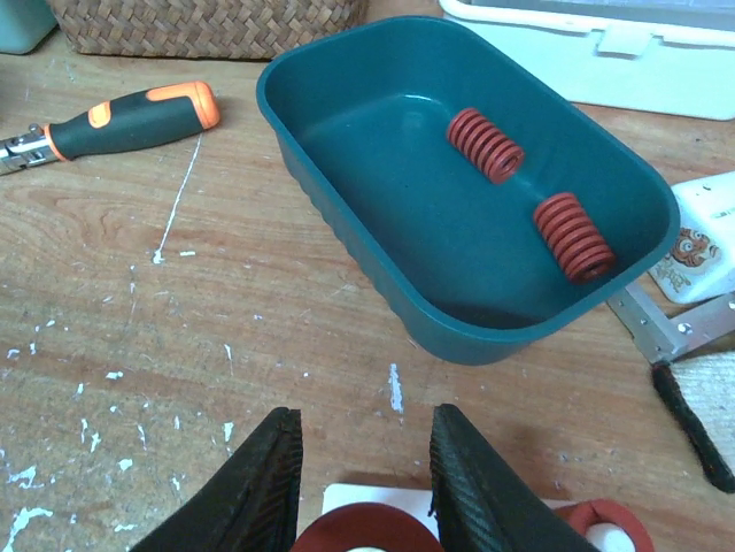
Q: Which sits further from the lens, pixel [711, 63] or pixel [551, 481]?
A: pixel [711, 63]
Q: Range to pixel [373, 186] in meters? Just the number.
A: 0.317
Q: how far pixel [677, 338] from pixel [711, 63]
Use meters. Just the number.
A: 0.221
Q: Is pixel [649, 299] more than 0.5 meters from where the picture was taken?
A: no
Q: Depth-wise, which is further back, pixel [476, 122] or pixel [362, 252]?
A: pixel [476, 122]
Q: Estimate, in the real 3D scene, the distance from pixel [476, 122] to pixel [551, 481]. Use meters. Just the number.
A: 0.231
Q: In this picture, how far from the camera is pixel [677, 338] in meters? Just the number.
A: 0.239
